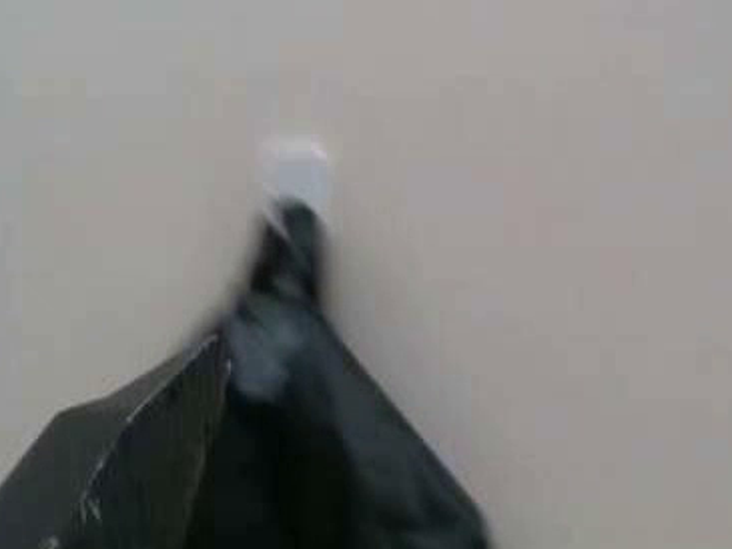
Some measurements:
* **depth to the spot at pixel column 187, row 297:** 514 millimetres.
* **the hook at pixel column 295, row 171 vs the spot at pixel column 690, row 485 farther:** The hook at pixel column 295, row 171.
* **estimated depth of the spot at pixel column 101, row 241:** 543 millimetres.
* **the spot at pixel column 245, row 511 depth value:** 460 millimetres.
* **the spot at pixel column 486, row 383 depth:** 433 millimetres.
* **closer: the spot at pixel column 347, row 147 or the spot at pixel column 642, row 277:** The spot at pixel column 642, row 277.
